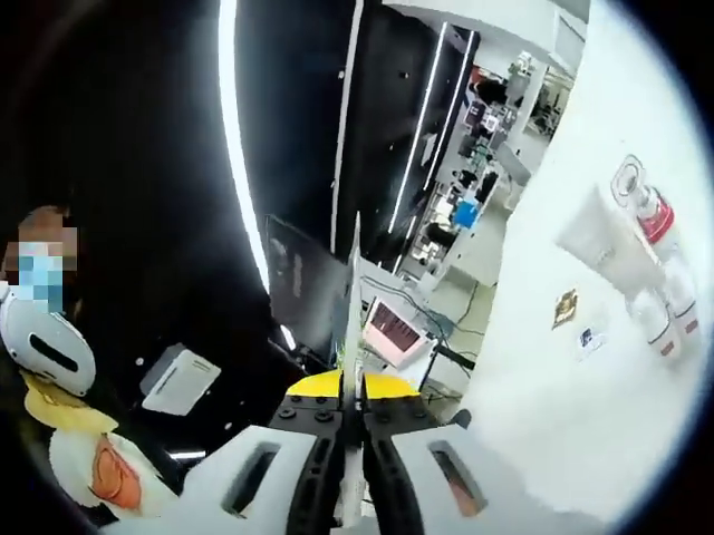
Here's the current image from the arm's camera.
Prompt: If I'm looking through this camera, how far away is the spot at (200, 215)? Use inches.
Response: The camera is 71.9in from the spot at (200, 215).

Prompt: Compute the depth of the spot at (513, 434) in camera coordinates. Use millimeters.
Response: I'd say 239mm.

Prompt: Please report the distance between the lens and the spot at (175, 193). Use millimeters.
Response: Looks like 1506mm.

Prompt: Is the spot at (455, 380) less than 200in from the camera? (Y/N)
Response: Y

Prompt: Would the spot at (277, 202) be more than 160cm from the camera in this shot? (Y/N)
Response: Y

